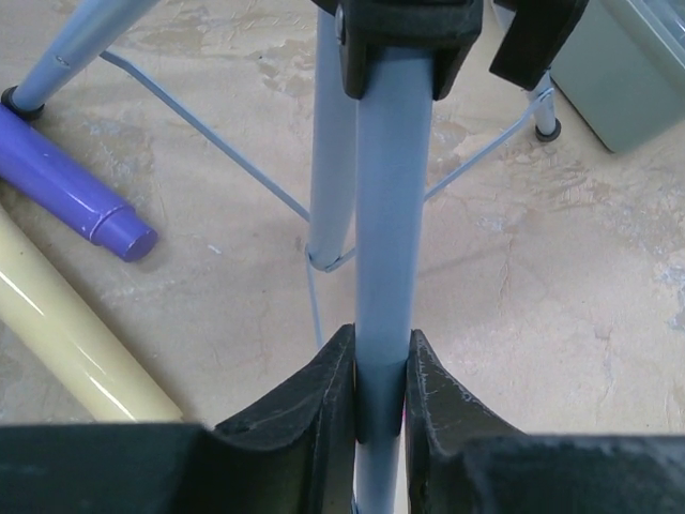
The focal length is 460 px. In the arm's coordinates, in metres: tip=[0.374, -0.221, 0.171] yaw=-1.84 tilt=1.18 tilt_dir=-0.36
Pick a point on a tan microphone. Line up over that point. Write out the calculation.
Tan microphone: at (48, 315)
Spot straight below the gripper: (384, 335)
Gap right in the picture: about -0.158 m
Gap up in the picture: about 0.024 m
Picture right, in the arm's axes = (cos(yaw), sin(yaw)) = (cos(-1.84), sin(-1.84)) = (-0.266, -0.964)
Picture up, in the arm's axes = (-sin(yaw), cos(yaw)) = (0.964, -0.266)
Move = gap right * picture right + gap up * picture up = -0.158 * (-0.266, -0.964) + 0.024 * (0.964, -0.266) = (0.065, 0.146) m
Target = tip + move = (0.374, -0.221) + (0.065, 0.146) = (0.439, -0.075) m
Distance to move = sqrt(0.065^2 + 0.146^2) = 0.160 m
Already lined up (within 0.02 m)? 0.160 >= 0.02, so no
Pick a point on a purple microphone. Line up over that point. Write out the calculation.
Purple microphone: at (45, 171)
Spot straight below the gripper: (384, 335)
Gap right in the picture: about -0.177 m
Gap up in the picture: about 0.106 m
Picture right, in the arm's axes = (cos(yaw), sin(yaw)) = (cos(-1.84), sin(-1.84)) = (-0.266, -0.964)
Picture up, in the arm's axes = (-sin(yaw), cos(yaw)) = (0.964, -0.266)
Move = gap right * picture right + gap up * picture up = -0.177 * (-0.266, -0.964) + 0.106 * (0.964, -0.266) = (0.149, 0.142) m
Target = tip + move = (0.374, -0.221) + (0.149, 0.142) = (0.523, -0.079) m
Distance to move = sqrt(0.149^2 + 0.142^2) = 0.206 m
Already lined up (within 0.02 m)? 0.206 >= 0.02, so no
